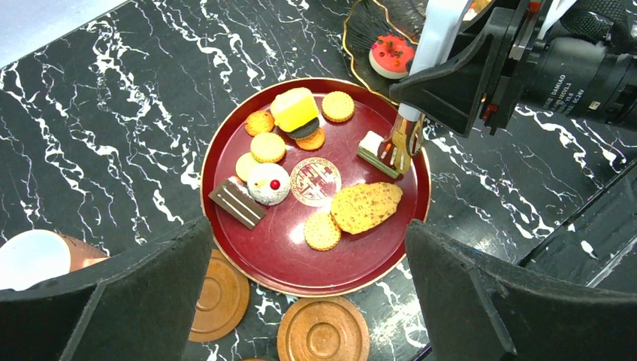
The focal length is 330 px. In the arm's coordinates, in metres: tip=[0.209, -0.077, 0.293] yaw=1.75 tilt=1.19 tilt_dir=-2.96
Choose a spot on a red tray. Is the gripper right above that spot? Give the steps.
Red tray: at (299, 271)
Spot straight below the gripper: (307, 265)
Error right in the image ~ -0.011 m
Error up in the image ~ -0.007 m
Image right, in the arm's axes = (cos(yaw), sin(yaw)) = (cos(1.75), sin(1.75)) = (-0.178, 0.984)
Image up, in the arm's axes = (-sin(yaw), cos(yaw)) = (-0.984, -0.178)
Move = error right * image right + error up * image up = -0.011 * (-0.178, 0.984) + (-0.007) * (-0.984, -0.178) = (0.009, -0.010) m
Goal = tip + move = (0.209, -0.077) + (0.009, -0.010) = (0.218, -0.087) m
Distance to move = sqrt(0.009**2 + (-0.010)**2) = 0.013 m
Lined up (within 0.02 m)? 0.013 < 0.02, so yes
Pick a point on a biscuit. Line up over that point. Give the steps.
Biscuit: at (321, 231)
Spot straight below the gripper: (307, 265)
Error right in the image ~ 0.018 m
Error up in the image ~ 0.042 m
Image right, in the arm's axes = (cos(yaw), sin(yaw)) = (cos(1.75), sin(1.75)) = (-0.178, 0.984)
Image up, in the arm's axes = (-sin(yaw), cos(yaw)) = (-0.984, -0.178)
Move = error right * image right + error up * image up = 0.018 * (-0.178, 0.984) + 0.042 * (-0.984, -0.178) = (-0.045, 0.010) m
Goal = tip + move = (0.209, -0.077) + (-0.045, 0.010) = (0.164, -0.067) m
Distance to move = sqrt((-0.045)**2 + 0.010**2) = 0.046 m
Lined up already (within 0.02 m)? 0.046 >= 0.02, so no
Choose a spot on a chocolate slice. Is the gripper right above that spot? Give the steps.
Chocolate slice: at (226, 195)
Spot straight below the gripper: (307, 265)
Error right in the image ~ -0.101 m
Error up in the image ~ 0.080 m
Image right, in the arm's axes = (cos(yaw), sin(yaw)) = (cos(1.75), sin(1.75)) = (-0.178, 0.984)
Image up, in the arm's axes = (-sin(yaw), cos(yaw)) = (-0.984, -0.178)
Move = error right * image right + error up * image up = -0.101 * (-0.178, 0.984) + 0.080 * (-0.984, -0.178) = (-0.061, -0.114) m
Goal = tip + move = (0.209, -0.077) + (-0.061, -0.114) = (0.148, -0.191) m
Distance to move = sqrt((-0.061)**2 + (-0.114)**2) = 0.129 m
Lined up (within 0.02 m)? 0.129 >= 0.02, so no
